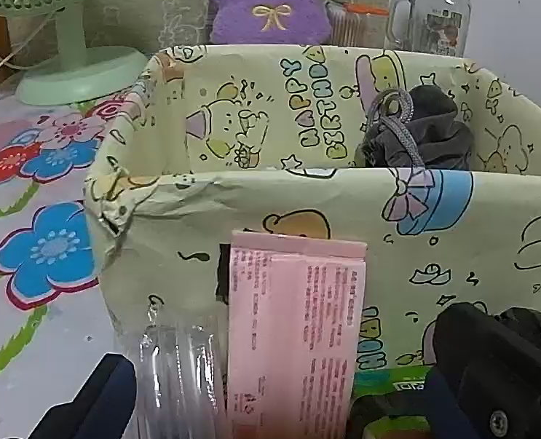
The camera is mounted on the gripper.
Prompt: Is the gap between the camera and pixel column 378, row 383 smaller than 0.4m? Format: JSON
Response: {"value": true}

Prompt: which one closer to camera, pixel column 382, row 36 or pixel column 107, row 325? Format: JSON
Response: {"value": "pixel column 107, row 325"}

Prompt: Is it more than 0.052m from the camera to pixel column 311, row 315? Format: JSON
Response: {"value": true}

Prompt: What depth would a depth sensor at the camera report for pixel column 48, row 174 (m)? Format: JSON
Response: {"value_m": 0.322}

Prompt: Tell me which of pixel column 539, row 156 and pixel column 14, row 120 sits nearer to the lens. Format: JSON
Response: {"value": "pixel column 539, row 156"}

Prompt: Pixel column 382, row 36 from pixel column 378, row 383, distance (m)? Format: JSON
Response: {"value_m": 0.515}

